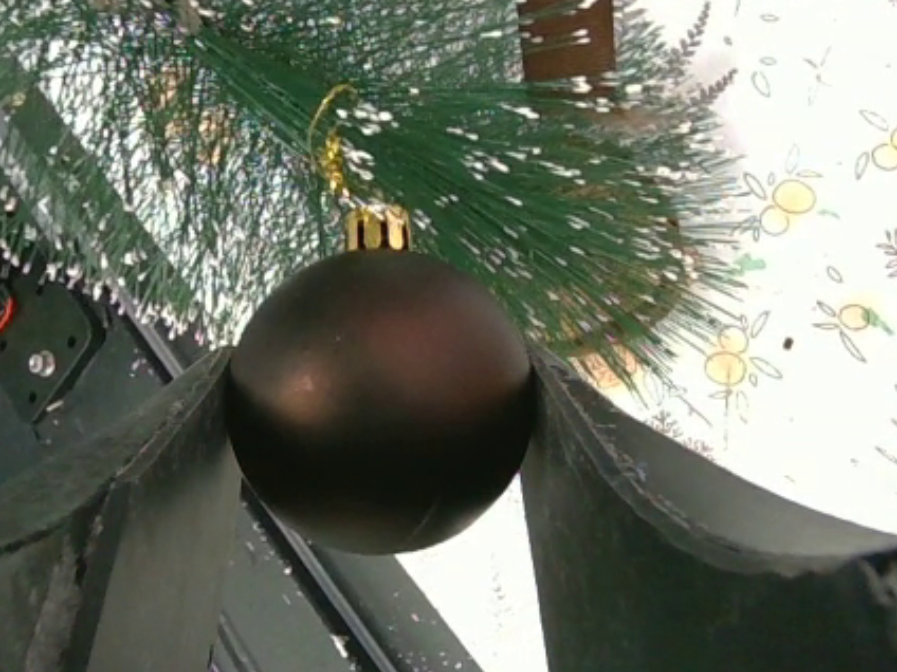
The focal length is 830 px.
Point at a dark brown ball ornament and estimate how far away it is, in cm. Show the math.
Pixel: (379, 383)
Opposite edges: (267, 503), (492, 298)
Span in the image = √((492 − 267)² + (503 − 298)²) = 304 px
True span ≈ 4.7 cm
Distance from the camera = focal length × true span / span in the image = 830 × 4.7 / 304 = 12.8 cm
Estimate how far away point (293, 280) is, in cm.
13.4
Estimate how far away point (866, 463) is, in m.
0.251
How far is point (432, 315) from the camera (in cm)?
12.3
